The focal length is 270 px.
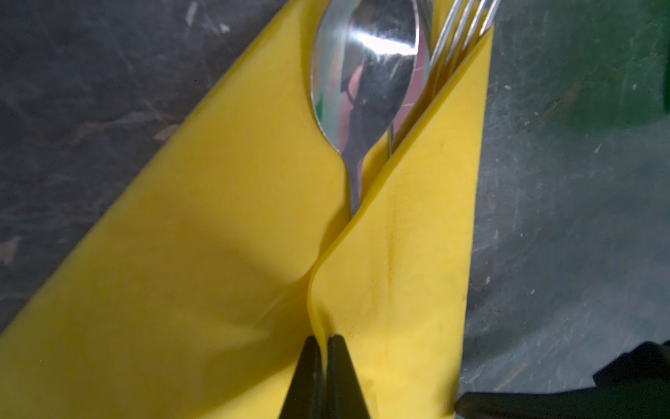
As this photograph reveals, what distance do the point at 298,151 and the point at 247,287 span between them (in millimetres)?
42

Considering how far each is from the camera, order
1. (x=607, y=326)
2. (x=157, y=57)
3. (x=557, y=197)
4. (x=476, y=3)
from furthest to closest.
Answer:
(x=607, y=326) > (x=557, y=197) > (x=476, y=3) > (x=157, y=57)

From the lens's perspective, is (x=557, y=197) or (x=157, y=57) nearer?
(x=157, y=57)

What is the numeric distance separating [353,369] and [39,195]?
0.086 metres

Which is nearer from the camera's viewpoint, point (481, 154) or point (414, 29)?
point (414, 29)

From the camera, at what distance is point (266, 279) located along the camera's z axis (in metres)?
0.088

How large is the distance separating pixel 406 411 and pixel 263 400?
74 millimetres

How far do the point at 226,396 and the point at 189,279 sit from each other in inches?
1.67

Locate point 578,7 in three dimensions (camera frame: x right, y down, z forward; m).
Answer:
(0.119, -0.093, 0.136)

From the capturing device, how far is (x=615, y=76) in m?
0.170

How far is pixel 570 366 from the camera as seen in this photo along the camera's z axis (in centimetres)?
24.9

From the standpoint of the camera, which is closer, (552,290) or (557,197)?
(557,197)

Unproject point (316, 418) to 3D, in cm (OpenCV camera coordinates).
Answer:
(-0.5, 4.6, 6.7)

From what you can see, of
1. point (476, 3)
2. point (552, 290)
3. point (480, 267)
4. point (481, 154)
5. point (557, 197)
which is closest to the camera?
point (476, 3)

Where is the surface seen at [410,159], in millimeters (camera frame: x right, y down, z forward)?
(27, -17, 101)

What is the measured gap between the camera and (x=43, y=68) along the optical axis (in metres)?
0.053

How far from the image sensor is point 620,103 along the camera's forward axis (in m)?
0.181

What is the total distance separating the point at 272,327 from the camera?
9.3 cm

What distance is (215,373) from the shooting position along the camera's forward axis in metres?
0.087

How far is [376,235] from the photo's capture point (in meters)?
0.103

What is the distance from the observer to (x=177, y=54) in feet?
0.209

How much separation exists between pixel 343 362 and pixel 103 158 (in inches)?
3.12

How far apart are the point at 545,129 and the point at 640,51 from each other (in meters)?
0.105
